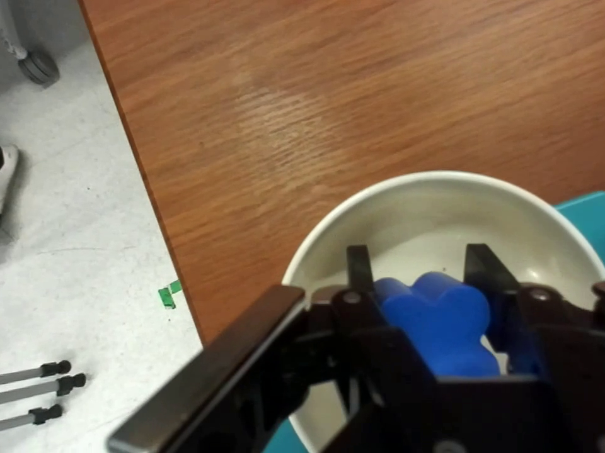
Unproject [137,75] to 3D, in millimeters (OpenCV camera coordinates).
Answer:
(-92, -85, 269)

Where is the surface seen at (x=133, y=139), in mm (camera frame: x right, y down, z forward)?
(-93, -48, 267)

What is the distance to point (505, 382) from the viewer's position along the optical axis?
92 mm

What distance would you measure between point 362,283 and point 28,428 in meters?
1.219

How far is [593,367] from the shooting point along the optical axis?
3.37 inches

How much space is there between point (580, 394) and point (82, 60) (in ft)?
4.091

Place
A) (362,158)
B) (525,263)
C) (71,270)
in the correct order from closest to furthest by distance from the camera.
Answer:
(525,263)
(362,158)
(71,270)

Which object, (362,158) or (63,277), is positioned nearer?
(362,158)

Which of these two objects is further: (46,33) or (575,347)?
(46,33)

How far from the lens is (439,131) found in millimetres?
239

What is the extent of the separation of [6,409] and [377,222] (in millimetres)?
1194

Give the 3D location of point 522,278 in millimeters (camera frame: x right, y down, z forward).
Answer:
(91, 21, 183)

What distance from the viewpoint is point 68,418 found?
1.073 m

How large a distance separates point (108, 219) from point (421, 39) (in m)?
0.977

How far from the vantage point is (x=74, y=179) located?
43.24 inches

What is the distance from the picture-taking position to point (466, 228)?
0.635 ft

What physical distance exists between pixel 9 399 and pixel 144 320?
0.313 meters

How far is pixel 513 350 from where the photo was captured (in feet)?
0.414

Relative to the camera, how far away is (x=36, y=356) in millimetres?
1094

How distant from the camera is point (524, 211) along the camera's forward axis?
16.9 centimetres

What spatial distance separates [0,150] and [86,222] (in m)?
0.239

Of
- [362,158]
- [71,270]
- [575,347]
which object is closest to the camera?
[575,347]
